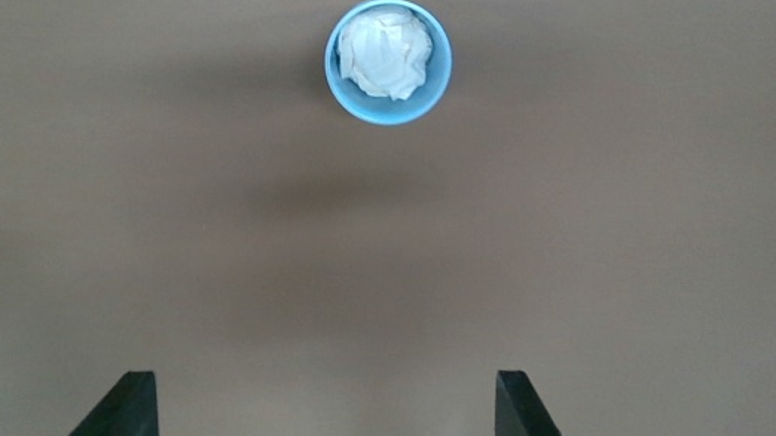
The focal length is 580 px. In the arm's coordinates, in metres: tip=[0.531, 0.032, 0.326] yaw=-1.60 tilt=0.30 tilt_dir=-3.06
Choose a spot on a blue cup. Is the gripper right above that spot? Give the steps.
Blue cup: pixel (378, 110)
Going straight down, the gripper lands at: (336, 89)
Offset right in the image ≈ 0.029 m
Offset up in the image ≈ 0.004 m
Image right, in the arm's axes = (cos(yaw), sin(yaw)) = (cos(-1.60), sin(-1.60)) = (-0.029, -1.000)
Image up, in the arm's axes = (-sin(yaw), cos(yaw)) = (1.000, -0.029)
Move = offset right * image right + offset up * image up = 0.029 * (-0.029, -1.000) + 0.004 * (1.000, -0.029) = (0.003, -0.029) m
Goal = tip + move = (0.531, 0.032) + (0.003, -0.029) = (0.534, 0.003) m
Length of the move = sqrt(0.003^2 + (-0.029)^2) = 0.029 m
Lined up (within 0.02 m)? 0.029 >= 0.02, so no
